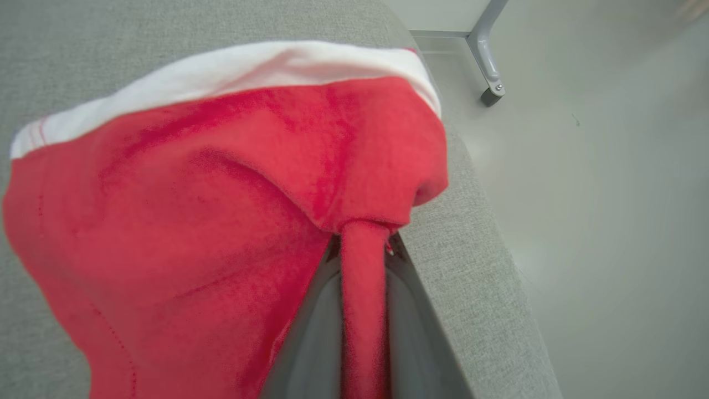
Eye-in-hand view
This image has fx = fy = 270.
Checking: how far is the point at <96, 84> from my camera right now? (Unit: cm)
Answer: about 16.2 centimeters
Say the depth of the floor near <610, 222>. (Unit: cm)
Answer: about 54.3 centimeters
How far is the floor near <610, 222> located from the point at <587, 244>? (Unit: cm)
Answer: about 8.6 centimeters
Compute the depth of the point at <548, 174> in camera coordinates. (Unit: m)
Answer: about 0.569 meters
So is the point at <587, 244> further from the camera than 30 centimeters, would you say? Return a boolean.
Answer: true
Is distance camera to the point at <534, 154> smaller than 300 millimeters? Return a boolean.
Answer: false
